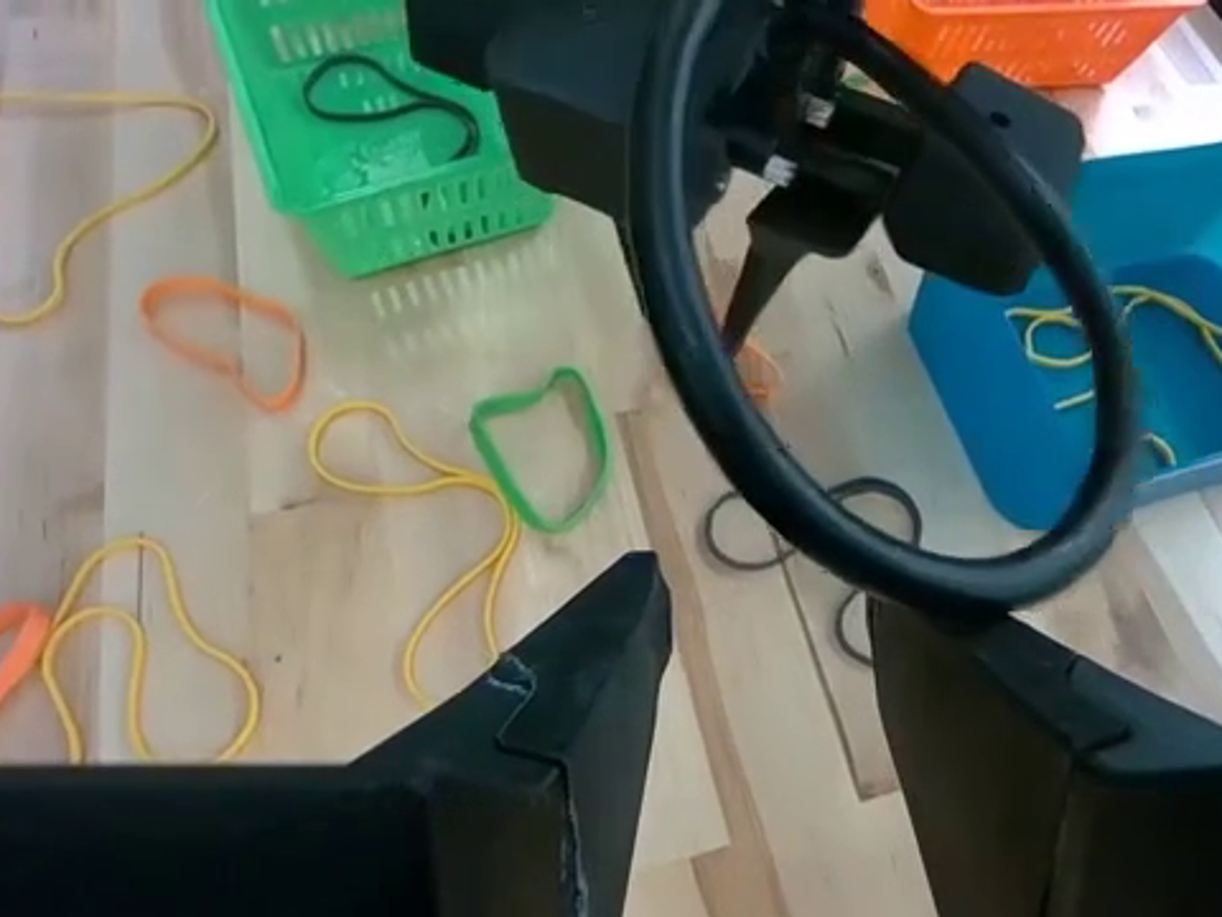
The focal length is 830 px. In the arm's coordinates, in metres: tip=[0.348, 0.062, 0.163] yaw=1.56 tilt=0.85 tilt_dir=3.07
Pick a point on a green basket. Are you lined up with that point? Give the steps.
Green basket: at (390, 205)
Where the gripper would land if lowered straight down: (697, 766)
Gap right in the image ≈ -0.113 m
Gap up in the image ≈ 0.181 m
Image right, in the arm's axes = (cos(yaw), sin(yaw)) = (cos(1.56), sin(1.56)) = (0.011, 1.000)
Image up, in the arm's axes = (-sin(yaw), cos(yaw)) = (-1.000, 0.011)
Move = gap right × image right + gap up × image up = -0.113 × (0.011, 1.000) + 0.181 × (-1.000, 0.011) = (-0.182, -0.111) m
New position = tip + move = (0.348, 0.062) + (-0.182, -0.111) = (0.166, -0.049) m
Length of the move = √((-0.182)² + (-0.111)²) = 0.213 m
Lined up (within 0.02 m)? 0.213 ≥ 0.02, so no
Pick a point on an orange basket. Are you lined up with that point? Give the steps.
Orange basket: at (1057, 42)
Where the gripper would land if lowered straight down: (697, 766)
Gap right in the image ≈ 0.171 m
Gap up in the image ≈ 0.324 m
Image right, in the arm's axes = (cos(yaw), sin(yaw)) = (cos(1.56), sin(1.56)) = (0.011, 1.000)
Image up, in the arm's axes = (-sin(yaw), cos(yaw)) = (-1.000, 0.011)
Move = gap right × image right + gap up × image up = 0.171 × (0.011, 1.000) + 0.324 × (-1.000, 0.011) = (-0.322, 0.175) m
New position = tip + move = (0.348, 0.062) + (-0.322, 0.175) = (0.026, 0.237) m
Length of the move = √((-0.322)² + 0.175²) = 0.366 m
Lined up (within 0.02 m)? 0.366 ≥ 0.02, so no
